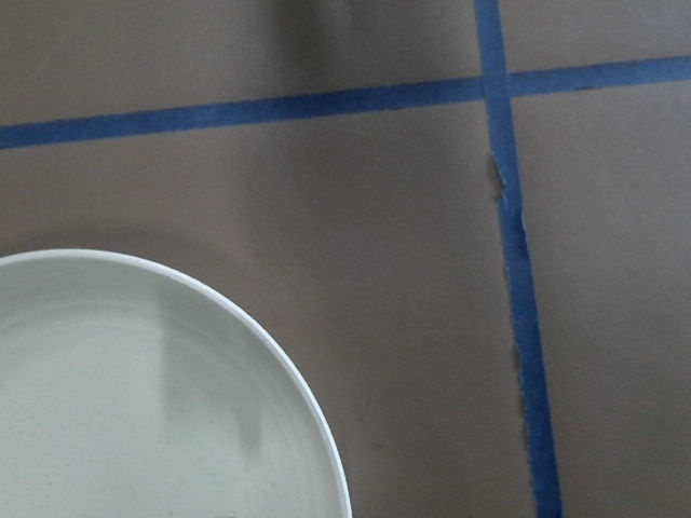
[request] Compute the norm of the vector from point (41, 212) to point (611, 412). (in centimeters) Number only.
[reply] 24.3
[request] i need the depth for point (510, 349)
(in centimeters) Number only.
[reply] 19.5
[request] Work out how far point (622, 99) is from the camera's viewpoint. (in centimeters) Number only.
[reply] 20.2
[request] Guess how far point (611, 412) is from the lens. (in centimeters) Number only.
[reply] 19.2
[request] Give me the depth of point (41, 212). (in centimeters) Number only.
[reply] 20.7
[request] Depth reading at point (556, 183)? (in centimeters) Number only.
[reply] 20.0
